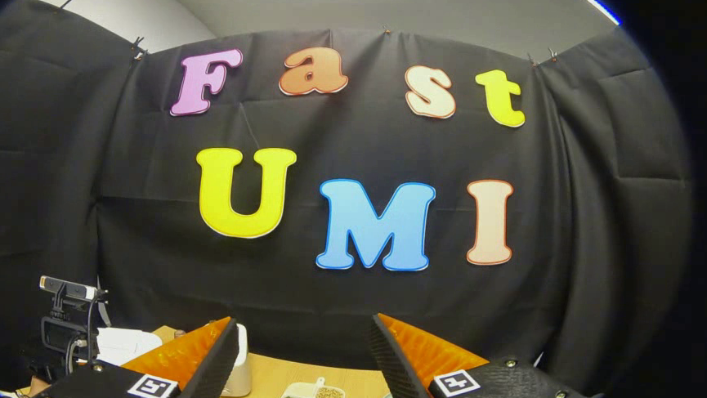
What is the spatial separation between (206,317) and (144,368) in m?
0.898

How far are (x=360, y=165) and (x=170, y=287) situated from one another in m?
0.822

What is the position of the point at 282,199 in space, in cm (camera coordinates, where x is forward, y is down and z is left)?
(77.8, -0.1, 21.2)

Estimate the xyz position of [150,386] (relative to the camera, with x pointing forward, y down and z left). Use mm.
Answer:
(46, 71, 62)

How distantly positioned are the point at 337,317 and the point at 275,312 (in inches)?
7.94

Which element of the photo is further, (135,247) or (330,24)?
(330,24)

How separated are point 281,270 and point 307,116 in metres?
0.563

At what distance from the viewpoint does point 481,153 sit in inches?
33.23

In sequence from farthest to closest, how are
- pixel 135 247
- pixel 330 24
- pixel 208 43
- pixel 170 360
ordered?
1. pixel 330 24
2. pixel 208 43
3. pixel 135 247
4. pixel 170 360

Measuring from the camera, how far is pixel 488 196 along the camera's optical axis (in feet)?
2.696

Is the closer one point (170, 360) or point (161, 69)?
point (170, 360)

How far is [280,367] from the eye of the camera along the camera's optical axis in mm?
644

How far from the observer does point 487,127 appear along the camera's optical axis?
86.0cm

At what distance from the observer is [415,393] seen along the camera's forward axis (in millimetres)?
70

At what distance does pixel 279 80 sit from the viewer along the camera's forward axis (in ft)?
2.677

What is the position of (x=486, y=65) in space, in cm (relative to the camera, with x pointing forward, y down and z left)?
(90.7, -64.5, -61.3)

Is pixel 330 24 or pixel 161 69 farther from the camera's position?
pixel 330 24

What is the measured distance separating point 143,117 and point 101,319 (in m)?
0.972

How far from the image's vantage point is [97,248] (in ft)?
2.145

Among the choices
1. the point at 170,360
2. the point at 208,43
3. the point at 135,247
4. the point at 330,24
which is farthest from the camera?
the point at 330,24

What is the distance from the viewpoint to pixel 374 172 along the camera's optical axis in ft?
2.678

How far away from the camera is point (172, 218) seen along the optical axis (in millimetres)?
742

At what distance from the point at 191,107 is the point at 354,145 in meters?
0.599
